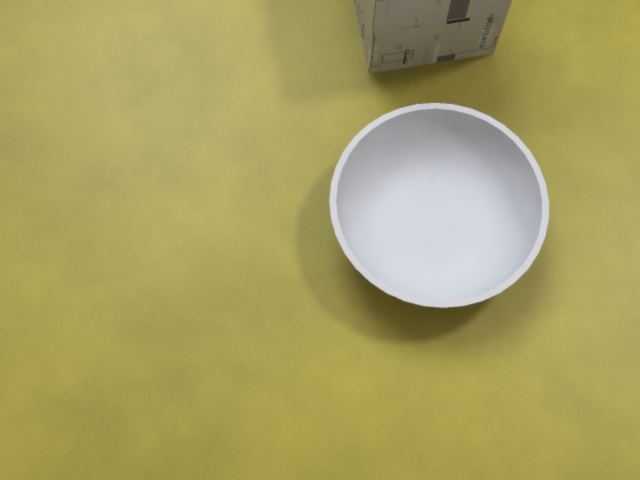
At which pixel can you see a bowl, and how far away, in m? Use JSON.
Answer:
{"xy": [439, 205], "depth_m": 0.431}

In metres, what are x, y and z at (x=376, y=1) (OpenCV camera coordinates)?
(0.025, -0.106, 0.397)

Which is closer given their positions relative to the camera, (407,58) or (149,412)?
(149,412)

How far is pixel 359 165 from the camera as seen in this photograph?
42.4 cm

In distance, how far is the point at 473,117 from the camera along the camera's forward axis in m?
0.42

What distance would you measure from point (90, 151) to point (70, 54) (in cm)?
5.7

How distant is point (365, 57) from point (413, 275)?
0.12 m

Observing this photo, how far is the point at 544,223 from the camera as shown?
0.40 metres

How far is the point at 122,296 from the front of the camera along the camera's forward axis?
42.0 cm

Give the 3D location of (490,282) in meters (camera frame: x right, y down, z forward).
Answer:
(0.077, 0.019, 0.405)

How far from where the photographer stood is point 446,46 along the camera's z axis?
0.45 m

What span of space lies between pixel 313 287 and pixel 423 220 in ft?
0.20

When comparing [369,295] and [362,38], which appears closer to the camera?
[369,295]

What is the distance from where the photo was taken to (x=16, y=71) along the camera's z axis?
0.46 metres

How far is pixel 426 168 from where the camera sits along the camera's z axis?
43.7 centimetres

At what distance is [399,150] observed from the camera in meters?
0.43

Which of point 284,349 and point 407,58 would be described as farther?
point 407,58

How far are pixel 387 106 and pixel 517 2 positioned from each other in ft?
0.30
